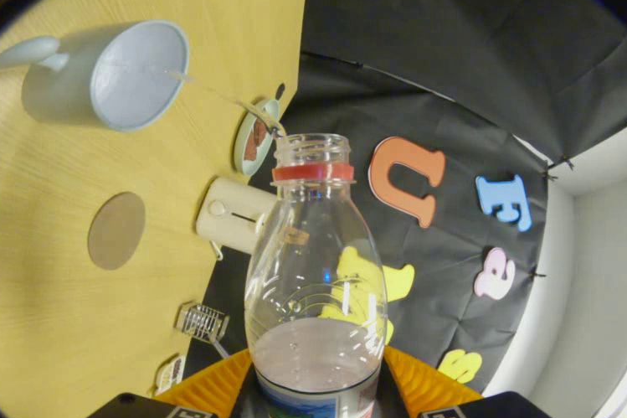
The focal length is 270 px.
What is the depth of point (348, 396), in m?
0.10
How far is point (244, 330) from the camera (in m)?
0.78
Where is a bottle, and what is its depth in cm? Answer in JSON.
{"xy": [315, 303], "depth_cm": 9.3}
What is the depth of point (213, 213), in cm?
46.6
